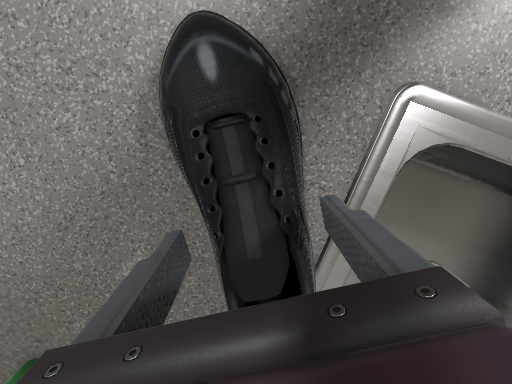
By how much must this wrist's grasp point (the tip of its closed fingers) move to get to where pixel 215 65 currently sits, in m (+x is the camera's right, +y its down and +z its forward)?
(-0.027, -0.115, 0.007)

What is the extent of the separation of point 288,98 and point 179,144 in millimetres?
91

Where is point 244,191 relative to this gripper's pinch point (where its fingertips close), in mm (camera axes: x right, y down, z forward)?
(-7, -26, 6)

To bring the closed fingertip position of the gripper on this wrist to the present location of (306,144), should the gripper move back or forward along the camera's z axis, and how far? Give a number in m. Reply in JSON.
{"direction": "forward", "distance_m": 0.076}

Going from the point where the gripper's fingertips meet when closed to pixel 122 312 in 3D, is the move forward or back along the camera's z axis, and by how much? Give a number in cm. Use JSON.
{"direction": "back", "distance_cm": 8.0}

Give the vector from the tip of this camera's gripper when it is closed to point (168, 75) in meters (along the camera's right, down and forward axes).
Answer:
(-0.064, -0.112, 0.017)

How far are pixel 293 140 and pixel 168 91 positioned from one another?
3.98 inches

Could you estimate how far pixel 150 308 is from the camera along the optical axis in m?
0.121

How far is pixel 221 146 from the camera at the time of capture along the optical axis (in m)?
0.197

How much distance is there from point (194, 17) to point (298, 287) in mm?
250

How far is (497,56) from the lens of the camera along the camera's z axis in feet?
0.788

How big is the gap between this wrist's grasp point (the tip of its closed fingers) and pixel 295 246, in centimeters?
3.2

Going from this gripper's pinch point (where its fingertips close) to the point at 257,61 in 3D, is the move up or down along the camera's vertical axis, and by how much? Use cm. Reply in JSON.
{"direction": "up", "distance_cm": 12.1}

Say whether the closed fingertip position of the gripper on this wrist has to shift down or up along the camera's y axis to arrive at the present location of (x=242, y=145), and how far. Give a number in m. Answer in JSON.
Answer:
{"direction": "up", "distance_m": 0.059}

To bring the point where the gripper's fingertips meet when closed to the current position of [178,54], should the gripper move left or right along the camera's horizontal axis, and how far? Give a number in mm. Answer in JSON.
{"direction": "left", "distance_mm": 55}

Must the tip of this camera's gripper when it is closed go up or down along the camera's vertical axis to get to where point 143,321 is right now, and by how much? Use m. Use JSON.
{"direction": "down", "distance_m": 0.029}

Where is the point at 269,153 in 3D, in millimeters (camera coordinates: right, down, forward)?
(10, -27, 190)

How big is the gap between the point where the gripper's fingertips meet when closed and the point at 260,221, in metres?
0.007

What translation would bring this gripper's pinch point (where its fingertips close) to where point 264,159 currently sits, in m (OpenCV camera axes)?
(0.007, -0.048, 0.005)

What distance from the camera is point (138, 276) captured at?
128 mm
